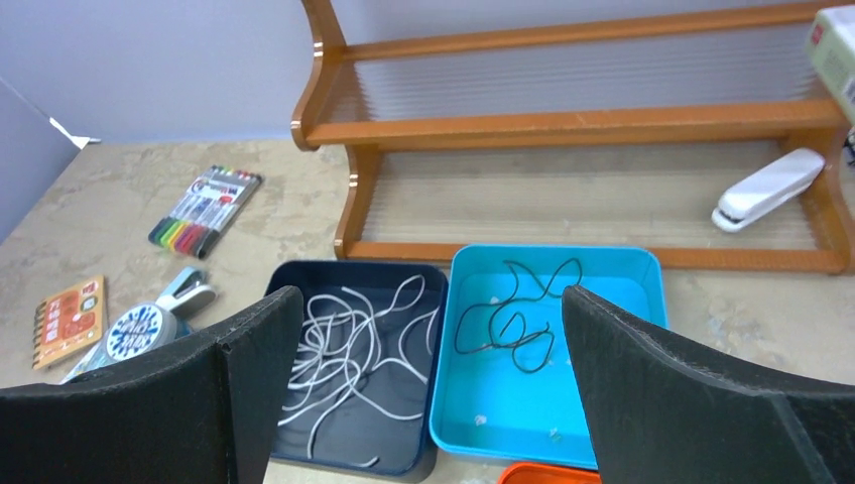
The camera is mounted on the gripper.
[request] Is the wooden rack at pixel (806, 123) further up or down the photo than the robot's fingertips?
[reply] Up
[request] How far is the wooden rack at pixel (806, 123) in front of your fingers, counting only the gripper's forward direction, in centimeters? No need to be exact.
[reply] 19 cm
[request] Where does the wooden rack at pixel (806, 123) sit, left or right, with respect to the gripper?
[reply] Right
